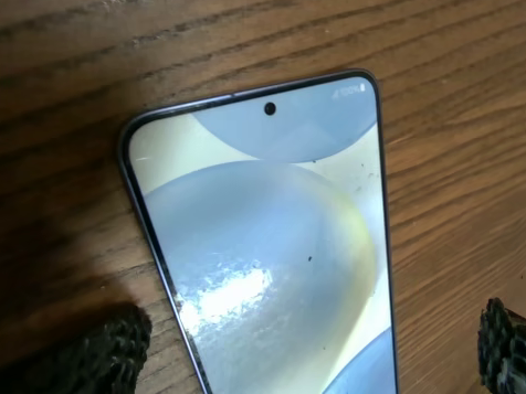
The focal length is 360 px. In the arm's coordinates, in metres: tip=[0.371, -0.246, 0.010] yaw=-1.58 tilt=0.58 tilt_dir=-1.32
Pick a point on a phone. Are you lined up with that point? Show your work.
Phone: pixel (252, 163)
Spot straight below the gripper: (265, 276)
Error right in the image: about -0.002 m
Error up in the image: about 0.038 m
Image right, in the arm's axes = (cos(yaw), sin(yaw)) = (cos(-1.58), sin(-1.58)) = (-0.009, -1.000)
Image up, in the arm's axes = (-sin(yaw), cos(yaw)) = (1.000, -0.009)
Move = error right * image right + error up * image up = -0.002 * (-0.009, -1.000) + 0.038 * (1.000, -0.009) = (0.038, 0.002) m
Target = tip + move = (0.371, -0.246) + (0.038, 0.002) = (0.409, -0.244) m
Length of the move = sqrt(0.038^2 + 0.002^2) = 0.038 m
Lined up (within 0.02 m)? 0.038 >= 0.02, so no
